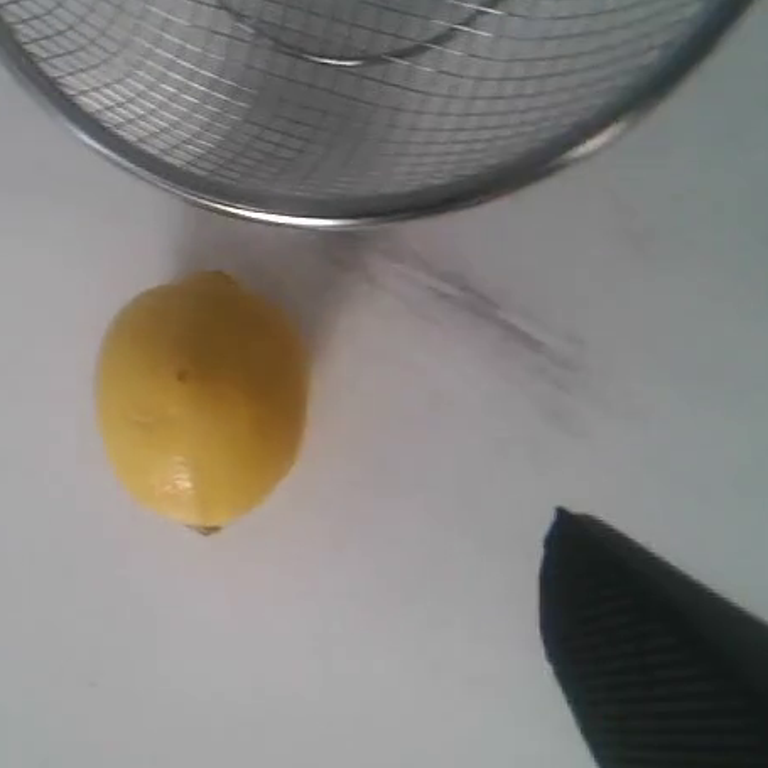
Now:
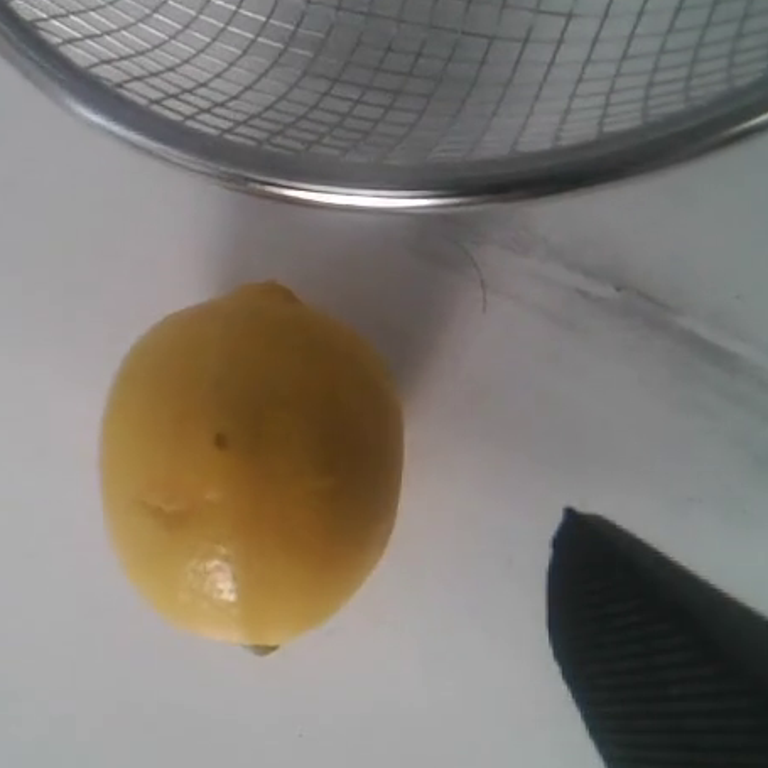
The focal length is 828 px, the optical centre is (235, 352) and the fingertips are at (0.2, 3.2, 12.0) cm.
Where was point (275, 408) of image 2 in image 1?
[220, 355]
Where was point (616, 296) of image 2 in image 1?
[460, 294]
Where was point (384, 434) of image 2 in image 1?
[296, 379]
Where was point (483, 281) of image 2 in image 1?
[369, 278]
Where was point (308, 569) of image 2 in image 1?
[243, 467]
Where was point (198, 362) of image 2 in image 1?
[165, 323]
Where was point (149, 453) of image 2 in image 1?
[130, 383]
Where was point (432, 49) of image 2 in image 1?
[334, 110]
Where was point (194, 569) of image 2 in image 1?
[162, 463]
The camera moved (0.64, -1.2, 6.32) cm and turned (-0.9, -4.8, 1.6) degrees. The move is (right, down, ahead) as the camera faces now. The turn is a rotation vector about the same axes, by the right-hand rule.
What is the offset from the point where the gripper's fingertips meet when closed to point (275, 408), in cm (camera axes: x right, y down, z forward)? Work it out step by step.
Match in image 1: (220, 355)
Lens distortion: small
Corrected for the turn = (220, 355) rotated by (0.9, 4.8, -1.6) degrees = (289, 341)
Disparity in y = 341 − 408 = -67 px
Pixels from centre = 341 − 352 = -11 px
Depth = (focal length × move down − pixels from centre × move ahead) / disparity = (828 × (-1.2) − (-11) × 6.32) / (-67) = (-993.6 − (-69.52)) / (-67) = -924.08 / (-67) = 13.8 cm
Right of the camera = (x − centre x) × depth / focal length = (275 − 235) × 13.8 / 828 = 0.7 cm
Down from the camera = (y − centre y) × depth / focal length = (408 − 352) × 13.8 / 828 = 0.9 cm
Offset = (right, down, depth) − fingertips = (0.7, 0.9, 13.8) − (0.2, 3.2, 12.0) = (0.5, -2.3, 1.8) cm
If I closed now, would that point be between the fingertips? no
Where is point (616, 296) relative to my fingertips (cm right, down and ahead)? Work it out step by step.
Match in image 1: (460, 294)
Lens distortion: small
Corrected for the turn = (460, 294) rotated by (0.9, 4.8, -1.6) degrees = (535, 272)
Disparity in x = 535 − 616 = -81 px
Pixels from centre = 535 − 235 = 300 px
Depth = (focal length × move right − pixels from centre × move ahead) / disparity = (828 × 0.64 − 300 × 6.32) / (-81) = (529.92 − 1896) / (-81) = -1366.08 / (-81) = 16.9 cm
Right of the camera = (x − centre x) × depth / focal length = (616 − 235) × 16.9 / 828 = 7.8 cm
Down from the camera = (y − centre y) × depth / focal length = (296 − 352) × 16.9 / 828 = -1.1 cm
Offset = (right, down, depth) − fingertips = (7.8, -1.1, 16.9) − (0.2, 3.2, 12.0) = (7.6, -4.3, 4.9) cm
If I closed now, would that point be between the fingertips? no
